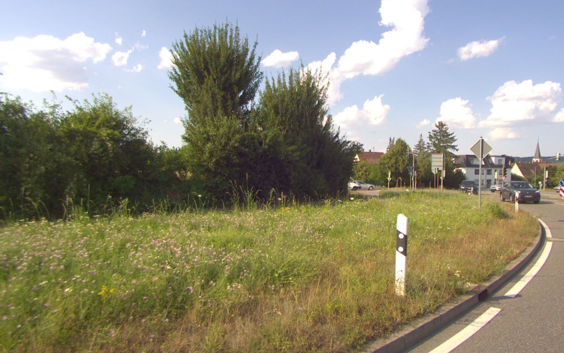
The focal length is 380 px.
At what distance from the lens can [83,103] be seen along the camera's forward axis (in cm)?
1408

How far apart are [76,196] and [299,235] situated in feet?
28.2

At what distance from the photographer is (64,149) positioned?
41.9 ft

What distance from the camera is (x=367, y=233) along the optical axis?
767 cm

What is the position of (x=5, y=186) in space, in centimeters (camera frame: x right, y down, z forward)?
(-765, 29, 1056)

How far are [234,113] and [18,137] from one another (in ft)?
30.1

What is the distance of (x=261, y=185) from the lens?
18.5m

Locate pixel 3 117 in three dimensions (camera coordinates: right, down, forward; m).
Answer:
(-8.80, -1.80, 12.09)

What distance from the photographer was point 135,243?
17.5 ft

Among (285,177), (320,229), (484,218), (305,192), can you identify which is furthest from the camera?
(305,192)

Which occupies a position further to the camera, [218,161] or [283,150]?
[283,150]

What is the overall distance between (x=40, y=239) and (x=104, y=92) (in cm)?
998

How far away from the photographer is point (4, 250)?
15.3ft

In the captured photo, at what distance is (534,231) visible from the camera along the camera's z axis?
404 inches

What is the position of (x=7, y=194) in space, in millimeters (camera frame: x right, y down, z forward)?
(-7426, 466, 10302)

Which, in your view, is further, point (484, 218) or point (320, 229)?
point (484, 218)

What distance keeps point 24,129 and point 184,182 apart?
5849 millimetres

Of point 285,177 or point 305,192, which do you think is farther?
point 305,192

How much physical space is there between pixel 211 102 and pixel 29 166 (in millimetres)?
9414

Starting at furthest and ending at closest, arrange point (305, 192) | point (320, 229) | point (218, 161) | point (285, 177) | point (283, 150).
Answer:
point (305, 192), point (285, 177), point (283, 150), point (218, 161), point (320, 229)

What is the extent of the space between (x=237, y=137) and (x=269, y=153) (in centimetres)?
214

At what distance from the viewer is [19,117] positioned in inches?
498

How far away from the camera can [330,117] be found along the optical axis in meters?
29.8
